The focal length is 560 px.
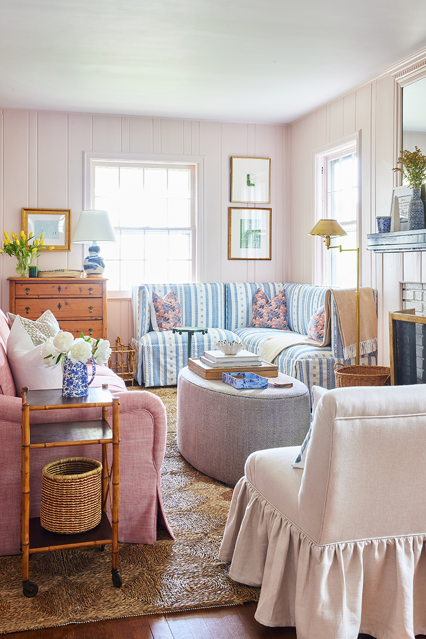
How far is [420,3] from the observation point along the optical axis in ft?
11.1

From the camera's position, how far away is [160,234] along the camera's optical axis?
643cm

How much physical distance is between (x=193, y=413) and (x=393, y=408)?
5.62 feet

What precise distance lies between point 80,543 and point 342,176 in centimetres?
463

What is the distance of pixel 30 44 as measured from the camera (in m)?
4.06

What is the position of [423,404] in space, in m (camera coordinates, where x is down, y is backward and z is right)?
(0.24, -1.54, 0.58)

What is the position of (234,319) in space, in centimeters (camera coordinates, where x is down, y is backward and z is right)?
(0, -625, 24)

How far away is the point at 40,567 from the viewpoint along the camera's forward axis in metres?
2.12

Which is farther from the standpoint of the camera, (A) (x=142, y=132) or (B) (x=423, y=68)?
(A) (x=142, y=132)

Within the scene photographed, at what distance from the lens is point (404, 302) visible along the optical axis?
174 inches

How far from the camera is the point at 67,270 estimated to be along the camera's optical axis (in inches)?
219

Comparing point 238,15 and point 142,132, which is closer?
point 238,15

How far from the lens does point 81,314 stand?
5.52 metres

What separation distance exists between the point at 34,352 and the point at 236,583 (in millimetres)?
1197

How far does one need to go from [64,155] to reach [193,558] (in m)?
4.91

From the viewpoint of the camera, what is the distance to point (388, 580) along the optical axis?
1.61 meters

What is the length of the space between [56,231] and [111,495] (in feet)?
14.5

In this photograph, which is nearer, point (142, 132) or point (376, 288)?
point (376, 288)

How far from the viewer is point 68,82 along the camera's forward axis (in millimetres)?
4965

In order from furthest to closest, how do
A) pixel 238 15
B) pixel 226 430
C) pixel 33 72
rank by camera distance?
pixel 33 72 > pixel 238 15 > pixel 226 430

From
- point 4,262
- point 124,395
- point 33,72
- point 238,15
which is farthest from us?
point 4,262

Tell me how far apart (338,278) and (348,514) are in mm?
4429

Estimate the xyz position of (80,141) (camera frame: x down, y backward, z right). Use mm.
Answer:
(-1924, -6023, -1440)
